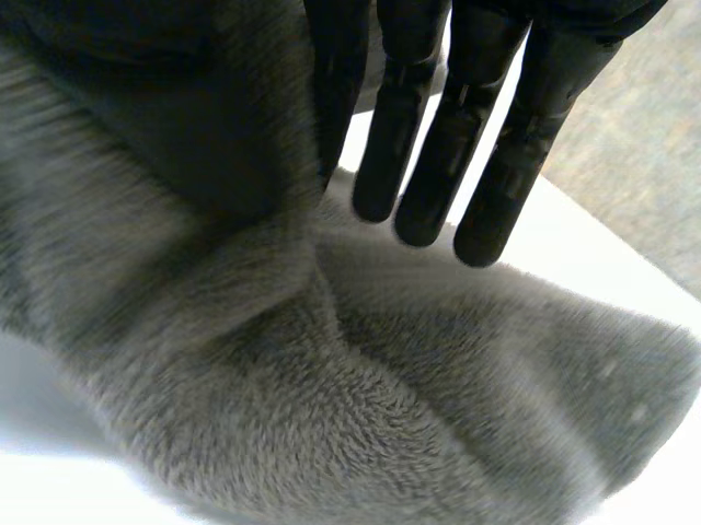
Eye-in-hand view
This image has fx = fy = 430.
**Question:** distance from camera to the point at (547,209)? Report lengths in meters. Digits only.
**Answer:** 0.587

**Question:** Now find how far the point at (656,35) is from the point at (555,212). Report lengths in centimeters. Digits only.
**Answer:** 31.4

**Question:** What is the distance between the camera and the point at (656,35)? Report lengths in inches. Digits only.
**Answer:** 24.7

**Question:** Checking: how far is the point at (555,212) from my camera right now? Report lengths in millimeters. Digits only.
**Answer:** 595

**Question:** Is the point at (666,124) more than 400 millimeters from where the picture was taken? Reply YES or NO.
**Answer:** YES.

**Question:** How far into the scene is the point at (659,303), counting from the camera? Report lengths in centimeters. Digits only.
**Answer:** 45.8

